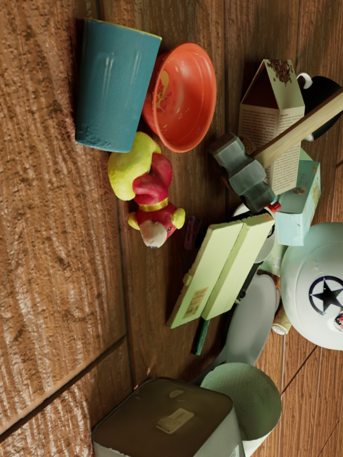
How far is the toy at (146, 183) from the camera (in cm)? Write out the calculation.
Opposite edges: (135, 132), (180, 228)
Physical size ≈ 12.7 cm
Size in the image = √((180 − 135)² + (228 − 132)²) = 106 px
Focal length ≈ 580 px
Depth = focal length × physical size / size in the image = 580 × 12.7 / 106 = 69.5 cm
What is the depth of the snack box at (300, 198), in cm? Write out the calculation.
Opposite edges: (310, 159), (286, 246)
Physical size ≈ 16.4 cm
Size in the image = √((310 − 286)² + (246 − 159)²) = 90 px
Depth = focal length × physical size / size in the image = 580 × 16.4 / 90 = 105.7 cm
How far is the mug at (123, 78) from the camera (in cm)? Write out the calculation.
Opposite edges: (123, 26), (93, 148)
Physical size ≈ 12.9 cm
Size in the image = √((123 − 93)² + (148 − 26)²) = 126 px
Depth = focal length × physical size / size in the image = 580 × 12.9 / 126 = 59.4 cm
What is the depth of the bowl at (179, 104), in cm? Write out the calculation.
Opposite edges: (197, 44), (167, 148)
Physical size ≈ 13.2 cm
Size in the image = √((197 − 167)² + (148 − 44)²) = 108 px
Depth = focal length × physical size / size in the image = 580 × 13.2 / 108 = 70.9 cm
